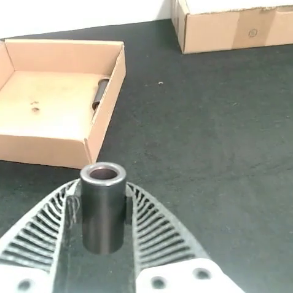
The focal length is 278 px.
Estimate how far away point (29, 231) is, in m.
0.10
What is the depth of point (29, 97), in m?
0.35
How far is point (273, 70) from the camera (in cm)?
32.1
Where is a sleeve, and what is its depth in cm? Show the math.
Pixel: (101, 221)
Edge pixels: (102, 162), (104, 254)
Size in pixels = √((104 - 102)² + (254 - 162)²) = 92 px
Real size ≈ 4.1 cm
Depth = focal length · real size / size in pixels = 278 · 4.1 / 92 = 12.4 cm
